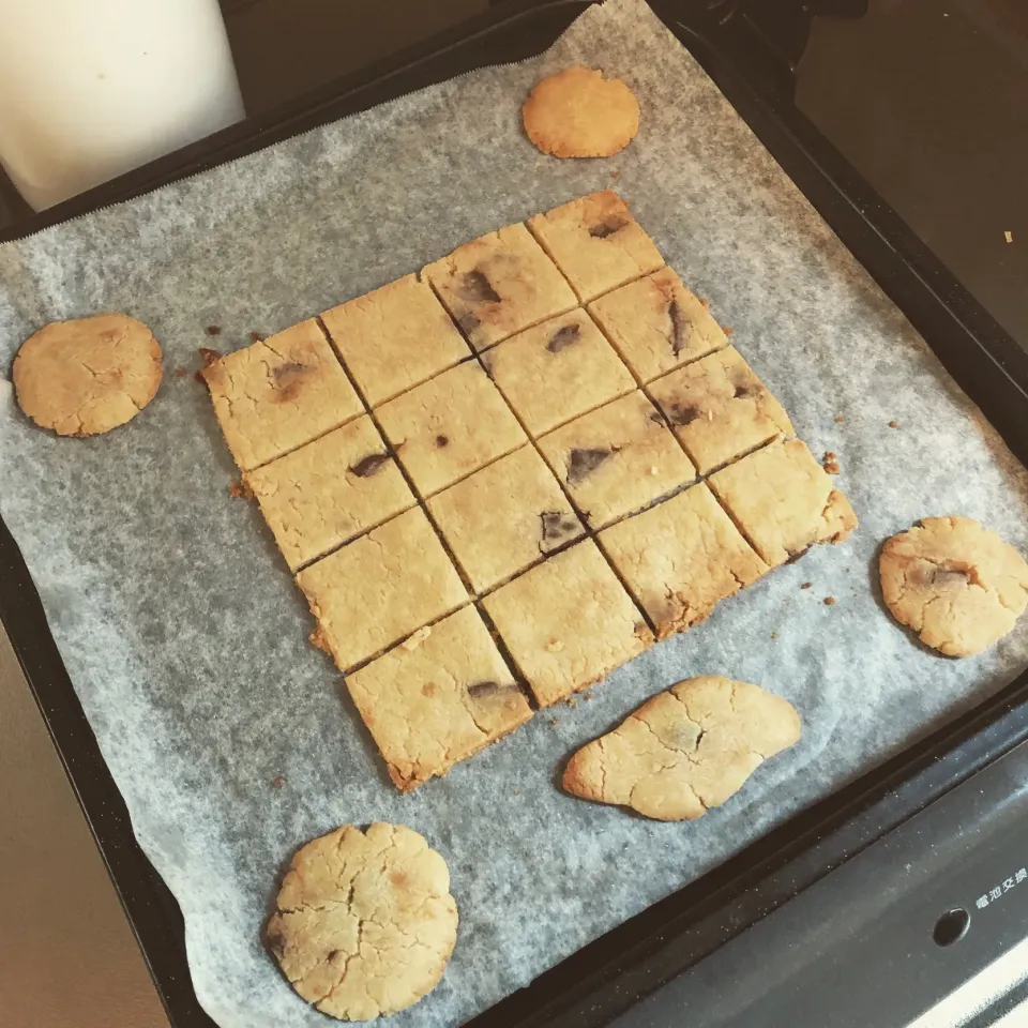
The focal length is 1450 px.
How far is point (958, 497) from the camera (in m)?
0.501
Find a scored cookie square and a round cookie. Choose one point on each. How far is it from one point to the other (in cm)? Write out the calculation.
Scored cookie square: at (438, 699), depth ~ 47.6 cm
Round cookie: at (364, 921), depth ~ 44.7 cm
Offset in the image plane ~ 6.8 cm
Depth offset = 47.6 - 44.7 = 2.9 cm
Distance = sqrt(offset in the image plane**2 + depth offset**2) = sqrt(6.8**2 + 2.9**2) = 7.4 cm
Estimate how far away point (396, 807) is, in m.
0.466
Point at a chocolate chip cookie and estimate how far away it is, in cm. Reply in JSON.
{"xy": [87, 374], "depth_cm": 51.1}
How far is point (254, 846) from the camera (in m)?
0.460
